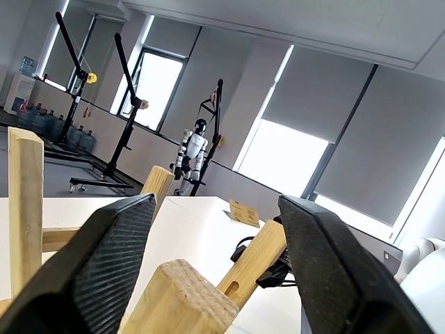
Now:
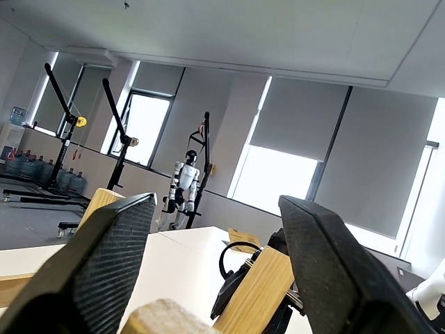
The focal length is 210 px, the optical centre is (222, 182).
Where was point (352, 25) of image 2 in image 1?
out of view
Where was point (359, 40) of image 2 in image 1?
[392, 15]
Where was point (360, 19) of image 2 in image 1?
out of view
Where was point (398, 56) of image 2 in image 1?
[431, 38]
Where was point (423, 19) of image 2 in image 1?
out of view
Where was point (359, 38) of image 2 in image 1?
[393, 13]
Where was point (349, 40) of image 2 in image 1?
[382, 13]
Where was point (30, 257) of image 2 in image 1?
[52, 208]
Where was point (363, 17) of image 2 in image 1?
out of view
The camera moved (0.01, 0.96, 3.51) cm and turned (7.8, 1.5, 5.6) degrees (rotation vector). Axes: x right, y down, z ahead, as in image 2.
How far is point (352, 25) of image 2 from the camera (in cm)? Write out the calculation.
Same point in image 1: out of view, so can't triangulate
Estimated depth: about 177.8 cm
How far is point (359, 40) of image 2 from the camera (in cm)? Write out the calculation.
Same point in image 1: (392, 15)
Lens distortion: small
Without the rotation = (392, 15) rotated by (-7.8, -1.5, -5.6) degrees = (354, 47)
Shift in y = 47 - 40 = 7 px, too small to triangulate
Estimated depth: about 188.0 cm
